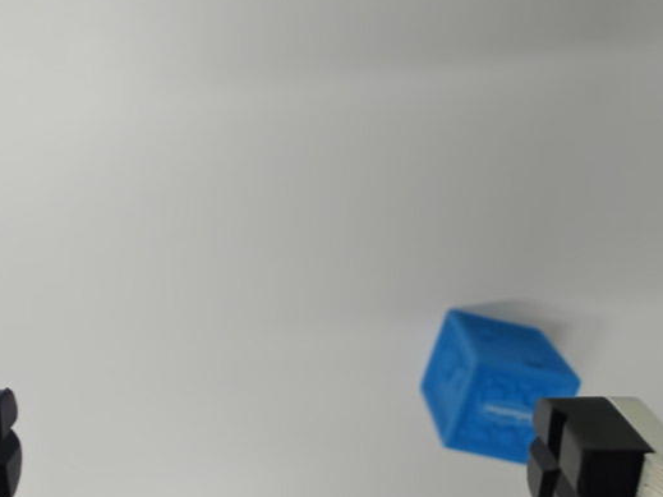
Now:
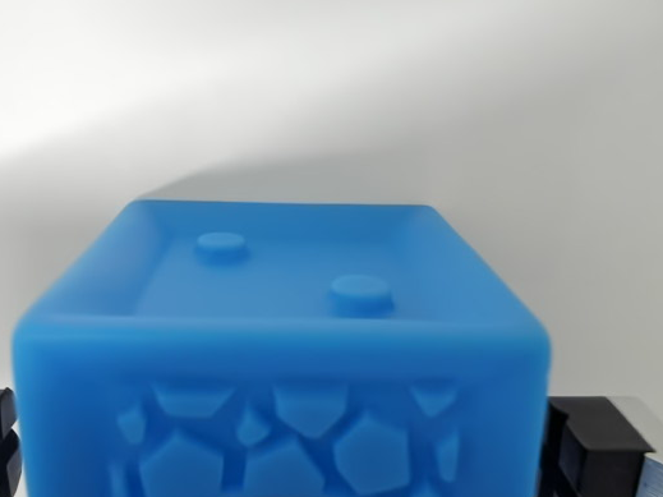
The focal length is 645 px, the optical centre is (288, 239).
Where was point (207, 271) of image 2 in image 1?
[495, 346]
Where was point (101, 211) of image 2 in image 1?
[440, 311]
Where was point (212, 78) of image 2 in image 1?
[488, 282]
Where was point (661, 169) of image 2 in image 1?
[609, 333]
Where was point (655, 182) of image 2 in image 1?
[607, 337]
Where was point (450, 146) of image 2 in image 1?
[550, 314]
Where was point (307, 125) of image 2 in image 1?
[511, 300]
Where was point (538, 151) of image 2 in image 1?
[575, 321]
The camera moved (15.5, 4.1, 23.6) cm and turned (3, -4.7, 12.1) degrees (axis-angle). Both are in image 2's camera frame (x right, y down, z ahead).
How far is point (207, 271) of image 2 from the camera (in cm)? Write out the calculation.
Match in image 1: (495, 346)
Lens distortion: small
Without the rotation = (495, 346) rotated by (-3, 4.7, -12.1) degrees = (579, 331)
Shift in x = 579 - 207 = 372 px
Pixels from centre = 579 - 288 = 291 px
Depth = (focal length · move right - pixels from centre · move ahead) / shift = (645 · 15.5 - 291 · 23.6) / 372 = (9997.5 - 6867.6) / 372 = 3129.9 / 372 = 8.4 cm
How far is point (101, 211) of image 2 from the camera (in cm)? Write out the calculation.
Match in image 1: (440, 311)
Lens distortion: small
Without the rotation = (440, 311) rotated by (-3, 4.7, -12.1) degrees = (514, 307)
Shift in x = 514 - 101 = 413 px
Pixels from centre = 514 - 288 = 226 px
Depth = (focal length · move right - pixels from centre · move ahead) / shift = (645 · 15.5 - 226 · 23.6) / 413 = (9997.5 - 5333.6) / 413 = 4663.9 / 413 = 11.3 cm
